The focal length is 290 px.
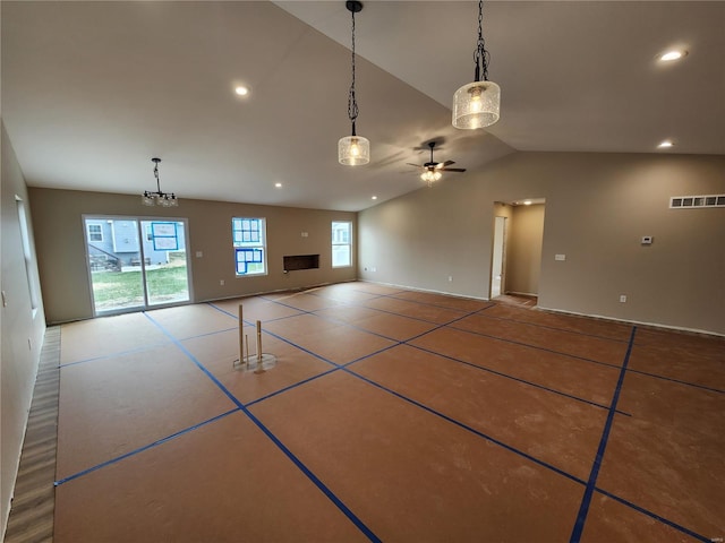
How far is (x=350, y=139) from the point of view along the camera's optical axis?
7.90ft

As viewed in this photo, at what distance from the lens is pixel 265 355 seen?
3.88 meters

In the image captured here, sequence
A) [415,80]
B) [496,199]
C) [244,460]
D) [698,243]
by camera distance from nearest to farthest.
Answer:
[244,460]
[415,80]
[698,243]
[496,199]

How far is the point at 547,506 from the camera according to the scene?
173cm

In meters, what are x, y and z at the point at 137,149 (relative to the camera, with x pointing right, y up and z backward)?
(-3.19, 1.73, -4.12)

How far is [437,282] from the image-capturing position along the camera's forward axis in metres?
8.04

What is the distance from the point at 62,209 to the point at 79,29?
4544 millimetres

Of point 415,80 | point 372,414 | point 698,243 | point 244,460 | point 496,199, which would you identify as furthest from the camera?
point 496,199

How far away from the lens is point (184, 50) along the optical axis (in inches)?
100.0

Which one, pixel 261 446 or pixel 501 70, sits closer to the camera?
pixel 261 446

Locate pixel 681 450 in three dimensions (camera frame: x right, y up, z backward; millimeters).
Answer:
(2401, -1352, -2182)

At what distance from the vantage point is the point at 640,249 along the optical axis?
5.06 m

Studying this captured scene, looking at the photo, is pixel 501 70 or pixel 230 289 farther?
pixel 230 289

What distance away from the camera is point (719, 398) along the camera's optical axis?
286cm

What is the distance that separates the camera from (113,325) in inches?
207

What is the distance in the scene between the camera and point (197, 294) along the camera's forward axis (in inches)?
274

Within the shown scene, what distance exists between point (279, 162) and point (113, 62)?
2734 millimetres

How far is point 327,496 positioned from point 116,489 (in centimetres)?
136

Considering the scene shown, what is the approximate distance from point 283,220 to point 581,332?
7330 mm

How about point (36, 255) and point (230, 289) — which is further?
point (230, 289)

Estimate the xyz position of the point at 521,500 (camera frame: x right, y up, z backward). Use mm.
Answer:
(970, -1398, -1766)

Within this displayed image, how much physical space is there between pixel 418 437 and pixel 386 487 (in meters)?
0.54

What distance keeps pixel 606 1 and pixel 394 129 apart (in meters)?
2.90
